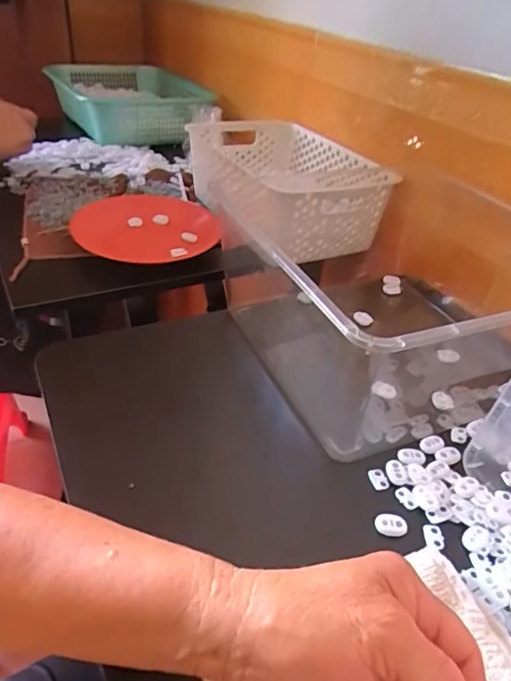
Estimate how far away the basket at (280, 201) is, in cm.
76.6
